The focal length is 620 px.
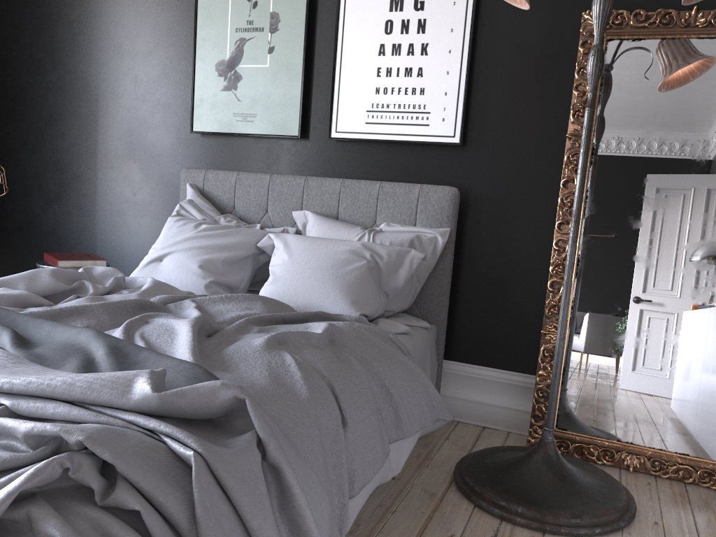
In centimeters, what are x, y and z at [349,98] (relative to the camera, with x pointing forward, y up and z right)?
(353, 104, -5)

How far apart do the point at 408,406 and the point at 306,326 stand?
0.50 m

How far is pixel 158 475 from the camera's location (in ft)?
4.04

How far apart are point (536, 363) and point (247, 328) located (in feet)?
5.59

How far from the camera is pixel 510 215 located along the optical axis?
3.31 metres

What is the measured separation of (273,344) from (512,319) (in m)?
1.67

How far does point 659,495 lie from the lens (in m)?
2.76

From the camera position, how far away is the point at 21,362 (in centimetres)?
163

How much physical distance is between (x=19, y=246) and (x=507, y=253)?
3.64 metres

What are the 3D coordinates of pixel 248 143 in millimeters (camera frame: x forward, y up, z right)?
(3864, 855, -682)

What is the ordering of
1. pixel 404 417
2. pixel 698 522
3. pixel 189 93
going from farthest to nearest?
pixel 189 93 → pixel 698 522 → pixel 404 417

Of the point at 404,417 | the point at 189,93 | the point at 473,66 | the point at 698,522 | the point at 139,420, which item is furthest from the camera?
the point at 189,93

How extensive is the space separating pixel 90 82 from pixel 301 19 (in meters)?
1.68

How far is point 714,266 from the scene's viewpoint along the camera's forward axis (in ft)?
9.38

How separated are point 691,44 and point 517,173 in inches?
38.1

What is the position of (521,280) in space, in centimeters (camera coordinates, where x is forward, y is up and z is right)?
(332, 0, 88)

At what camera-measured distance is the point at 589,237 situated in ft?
10.0

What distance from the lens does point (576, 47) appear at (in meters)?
3.10

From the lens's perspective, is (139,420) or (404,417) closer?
(139,420)

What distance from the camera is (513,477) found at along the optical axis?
2621 millimetres

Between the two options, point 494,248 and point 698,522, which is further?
point 494,248

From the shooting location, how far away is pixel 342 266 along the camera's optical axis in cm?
294

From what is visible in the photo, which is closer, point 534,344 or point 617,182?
point 617,182
